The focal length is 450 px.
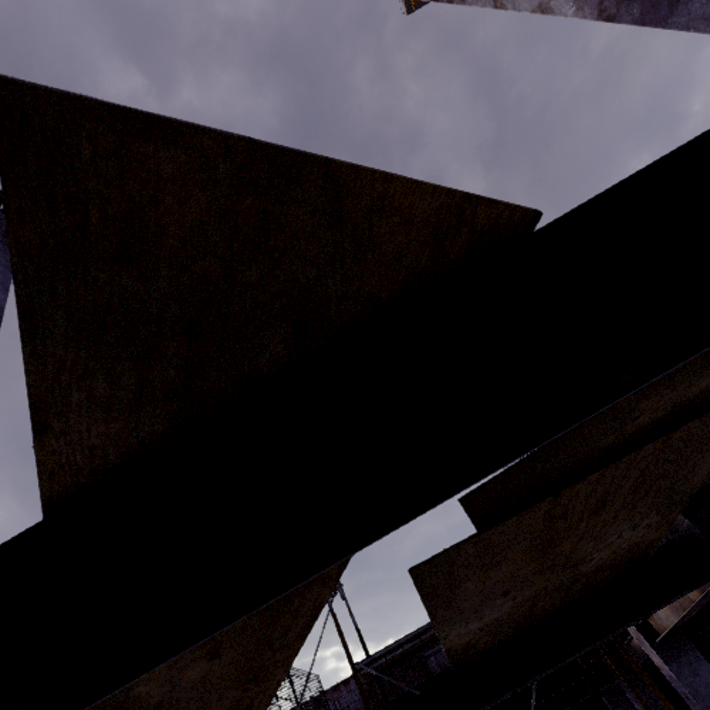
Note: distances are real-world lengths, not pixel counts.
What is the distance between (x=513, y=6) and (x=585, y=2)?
712mm

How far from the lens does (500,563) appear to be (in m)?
2.94

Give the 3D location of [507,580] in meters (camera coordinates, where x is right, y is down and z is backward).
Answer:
(1.11, 1.65, -3.25)

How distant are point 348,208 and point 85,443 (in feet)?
2.77

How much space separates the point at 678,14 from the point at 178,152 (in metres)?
3.04

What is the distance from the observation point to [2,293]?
3.44 m

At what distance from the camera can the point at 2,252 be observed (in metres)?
3.80

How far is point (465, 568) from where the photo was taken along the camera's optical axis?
2.74m

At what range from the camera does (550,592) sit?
159 inches

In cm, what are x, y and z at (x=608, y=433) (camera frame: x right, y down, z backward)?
(135, 43, -248)

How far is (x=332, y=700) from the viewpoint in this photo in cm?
2310

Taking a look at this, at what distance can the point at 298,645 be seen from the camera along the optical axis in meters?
2.45

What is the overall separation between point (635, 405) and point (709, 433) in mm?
993

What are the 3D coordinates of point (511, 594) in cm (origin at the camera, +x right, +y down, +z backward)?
(125, 192, -355)

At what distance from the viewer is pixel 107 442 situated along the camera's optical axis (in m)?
1.10

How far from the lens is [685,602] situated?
6.61m

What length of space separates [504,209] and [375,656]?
8.59 metres
